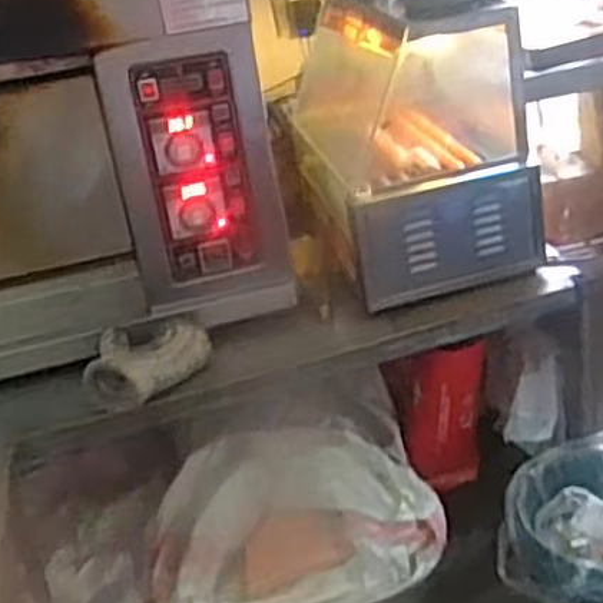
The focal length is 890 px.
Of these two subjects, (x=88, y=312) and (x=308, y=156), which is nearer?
(x=88, y=312)

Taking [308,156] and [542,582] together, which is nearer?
[542,582]

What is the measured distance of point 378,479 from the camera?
5.420 ft

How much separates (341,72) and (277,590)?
37.13 inches

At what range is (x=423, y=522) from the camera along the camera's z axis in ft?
5.406

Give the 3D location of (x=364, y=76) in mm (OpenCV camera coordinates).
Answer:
(108, -386, 1502)

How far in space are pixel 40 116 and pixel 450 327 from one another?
30.75 inches

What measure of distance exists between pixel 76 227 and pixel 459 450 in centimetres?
86.3

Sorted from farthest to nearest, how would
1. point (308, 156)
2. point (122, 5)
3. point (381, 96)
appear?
point (308, 156) > point (381, 96) > point (122, 5)

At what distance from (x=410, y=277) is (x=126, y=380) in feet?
1.558

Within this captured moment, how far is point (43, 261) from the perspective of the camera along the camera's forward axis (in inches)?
59.46

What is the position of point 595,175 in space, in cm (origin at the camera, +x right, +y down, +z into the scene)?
(94.8, -40.5, 279.7)

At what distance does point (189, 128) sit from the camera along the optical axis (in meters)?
1.402

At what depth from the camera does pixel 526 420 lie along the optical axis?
5.577ft

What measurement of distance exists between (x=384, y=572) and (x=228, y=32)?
0.983 metres

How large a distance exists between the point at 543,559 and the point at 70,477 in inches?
35.52

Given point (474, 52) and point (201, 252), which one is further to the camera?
point (474, 52)

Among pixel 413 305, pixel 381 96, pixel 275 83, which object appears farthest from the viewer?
pixel 275 83

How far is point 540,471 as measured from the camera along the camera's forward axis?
1.656m

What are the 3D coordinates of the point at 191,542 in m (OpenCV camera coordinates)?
(-0.199, 0.438, 1.725)

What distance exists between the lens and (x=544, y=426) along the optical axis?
1684mm

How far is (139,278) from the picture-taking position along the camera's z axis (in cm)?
151.9

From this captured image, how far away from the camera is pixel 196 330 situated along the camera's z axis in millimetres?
1486
